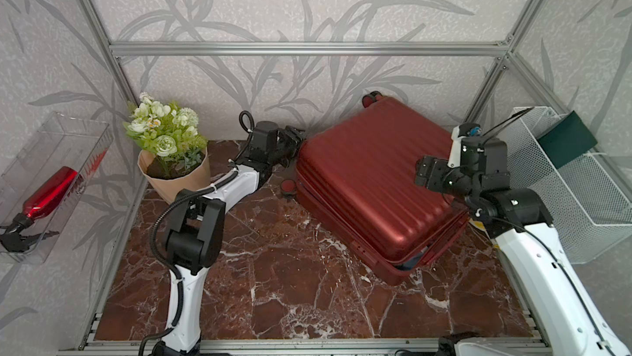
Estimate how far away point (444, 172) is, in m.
0.644
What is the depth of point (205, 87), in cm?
108.5
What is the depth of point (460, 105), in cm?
115.5
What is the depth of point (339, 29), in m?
0.945
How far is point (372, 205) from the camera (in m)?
0.799
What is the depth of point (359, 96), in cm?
113.0
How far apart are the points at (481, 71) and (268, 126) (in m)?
0.750
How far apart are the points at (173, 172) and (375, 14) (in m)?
0.756
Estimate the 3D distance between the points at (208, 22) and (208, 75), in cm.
17.7
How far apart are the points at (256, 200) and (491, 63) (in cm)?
87.5
